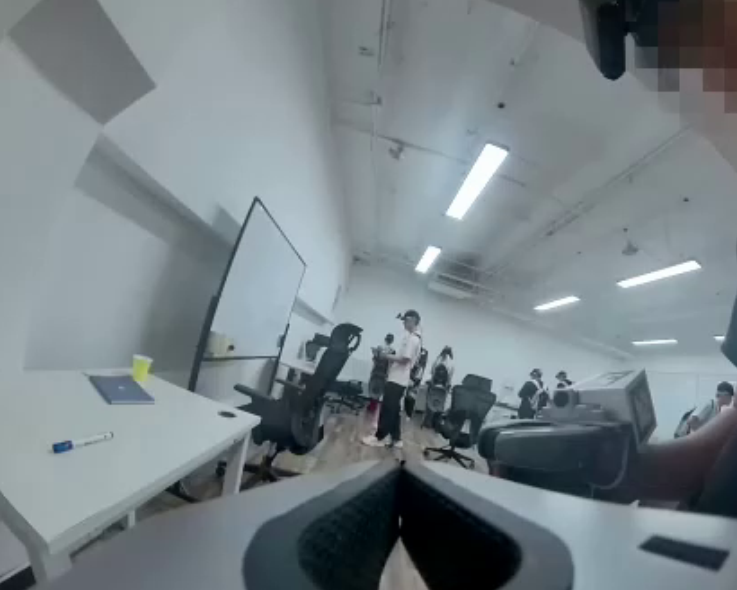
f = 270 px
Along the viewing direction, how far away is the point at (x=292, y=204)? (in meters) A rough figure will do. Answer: 2.3
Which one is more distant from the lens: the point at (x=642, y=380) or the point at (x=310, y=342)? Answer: point at (x=310, y=342)
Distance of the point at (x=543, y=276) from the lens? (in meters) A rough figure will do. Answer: 4.4
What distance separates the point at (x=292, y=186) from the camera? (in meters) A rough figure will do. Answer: 2.1
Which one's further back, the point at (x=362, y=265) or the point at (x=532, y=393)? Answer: point at (x=362, y=265)
